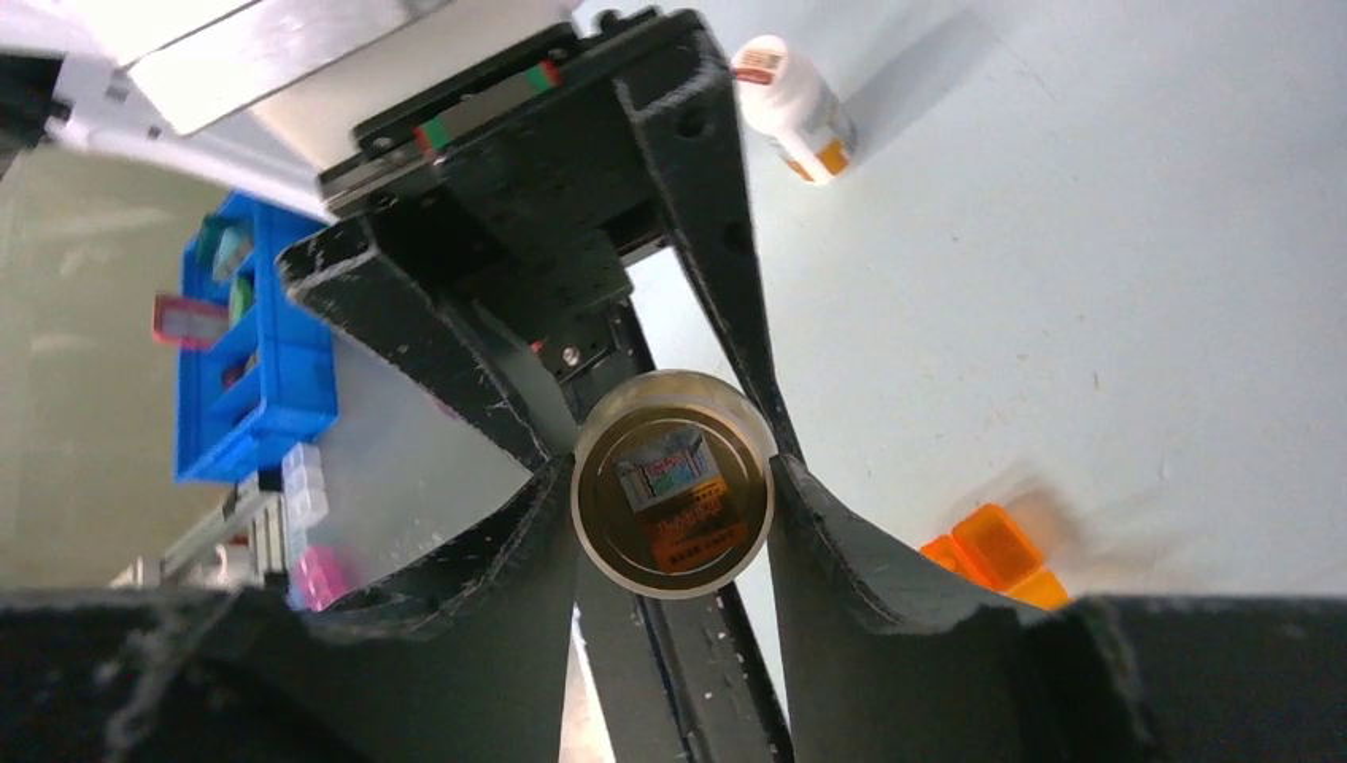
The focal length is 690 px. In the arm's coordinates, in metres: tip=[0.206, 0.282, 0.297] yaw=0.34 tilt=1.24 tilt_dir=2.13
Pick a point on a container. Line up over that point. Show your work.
Container: at (675, 445)
Spot straight below the gripper: (676, 462)
Offset right in the image ~ 0.009 m
Offset up in the image ~ 0.000 m
Image right, in the arm's axes = (cos(yaw), sin(yaw)) = (cos(0.34), sin(0.34)) = (0.943, 0.333)
Image up, in the arm's axes = (-sin(yaw), cos(yaw)) = (-0.333, 0.943)
Move = offset right * image right + offset up * image up = 0.009 * (0.943, 0.333) + 0.000 * (-0.333, 0.943) = (0.008, 0.003) m
New position = tip + move = (0.206, 0.282) + (0.008, 0.003) = (0.214, 0.285) m
Length of the move = sqrt(0.008**2 + 0.003**2) = 0.009 m
Lined up already (within 0.02 m)? 0.009 < 0.02, so yes
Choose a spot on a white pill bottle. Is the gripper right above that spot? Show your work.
White pill bottle: at (793, 110)
Spot straight below the gripper: (676, 462)
Offset right in the image ~ -0.047 m (measured in the arm's xy plane; from this camera angle, the point appears right of the landing spot)
Offset up in the image ~ 0.240 m
Image right, in the arm's axes = (cos(yaw), sin(yaw)) = (cos(0.34), sin(0.34)) = (0.943, 0.333)
Image up, in the arm's axes = (-sin(yaw), cos(yaw)) = (-0.333, 0.943)
Move = offset right * image right + offset up * image up = -0.047 * (0.943, 0.333) + 0.240 * (-0.333, 0.943) = (-0.124, 0.211) m
New position = tip + move = (0.206, 0.282) + (-0.124, 0.211) = (0.082, 0.493) m
Length of the move = sqrt((-0.124)**2 + 0.211**2) = 0.245 m
Lined up (within 0.02 m)? 0.245 >= 0.02, so no
